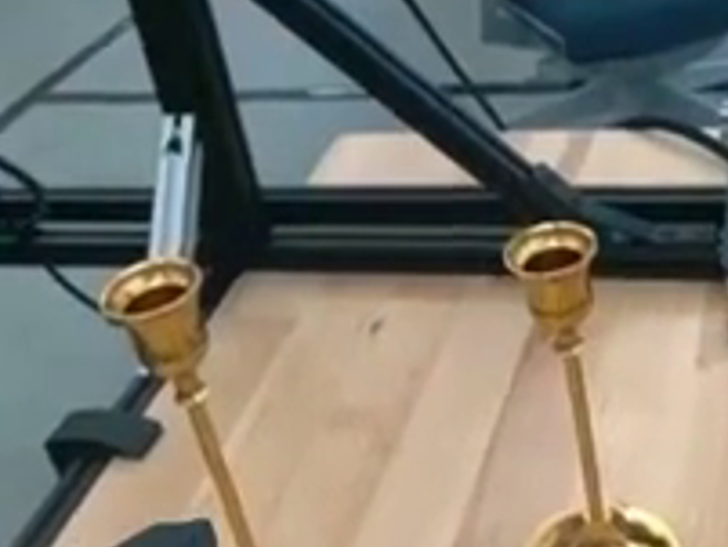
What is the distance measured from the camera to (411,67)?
2.146 ft

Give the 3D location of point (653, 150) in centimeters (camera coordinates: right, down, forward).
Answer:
(19.4, -8.1, 77.8)

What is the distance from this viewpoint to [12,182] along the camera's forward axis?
2.850 ft

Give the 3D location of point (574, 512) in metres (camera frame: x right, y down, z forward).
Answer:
(0.094, 0.106, 0.509)

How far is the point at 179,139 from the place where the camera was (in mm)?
703

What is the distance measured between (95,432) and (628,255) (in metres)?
0.31

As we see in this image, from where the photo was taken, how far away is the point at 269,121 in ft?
10.10

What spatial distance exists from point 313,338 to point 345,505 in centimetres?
14.4

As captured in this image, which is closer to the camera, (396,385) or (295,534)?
(295,534)

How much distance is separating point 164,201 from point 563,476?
29.8 cm

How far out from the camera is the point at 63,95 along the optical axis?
3464 mm

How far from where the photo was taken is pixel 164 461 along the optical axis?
1.987 ft

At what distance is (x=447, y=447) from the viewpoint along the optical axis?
0.57 m

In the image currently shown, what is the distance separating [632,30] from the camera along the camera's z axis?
2.09 metres

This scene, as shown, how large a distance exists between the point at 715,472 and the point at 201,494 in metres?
0.25

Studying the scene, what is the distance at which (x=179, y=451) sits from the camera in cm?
61.2

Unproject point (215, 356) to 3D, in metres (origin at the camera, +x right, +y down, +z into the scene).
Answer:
(-0.084, 0.049, 0.682)

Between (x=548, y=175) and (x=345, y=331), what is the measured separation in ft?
0.48

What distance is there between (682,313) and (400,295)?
166 mm
